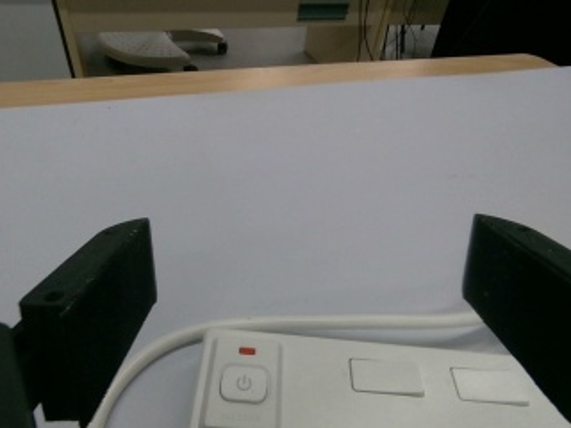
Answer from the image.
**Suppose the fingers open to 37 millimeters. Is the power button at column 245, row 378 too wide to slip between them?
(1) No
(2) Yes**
(1) No

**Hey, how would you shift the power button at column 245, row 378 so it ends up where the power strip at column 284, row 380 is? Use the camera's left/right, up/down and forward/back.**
15 millimeters right, 2 millimeters down and 4 millimeters forward.

